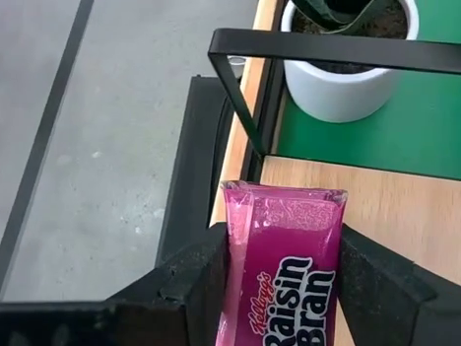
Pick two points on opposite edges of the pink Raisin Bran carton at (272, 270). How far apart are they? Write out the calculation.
Physical size ≈ 3.0 cm
Edges: (229, 268), (335, 273)
Size in pixels = √((335 - 229)² + (273 - 268)²) = 106 px
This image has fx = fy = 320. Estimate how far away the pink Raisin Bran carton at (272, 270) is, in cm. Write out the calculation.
Depth = focal length · physical size / size in pixels = 320 · 3.0 / 106 = 9.1 cm
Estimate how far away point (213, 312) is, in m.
0.079
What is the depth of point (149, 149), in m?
1.245
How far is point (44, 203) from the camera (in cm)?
127.3
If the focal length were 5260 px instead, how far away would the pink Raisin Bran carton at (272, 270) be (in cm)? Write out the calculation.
Depth = focal length · physical size / size in pixels = 5260 · 3.0 / 106 = 148.9 cm
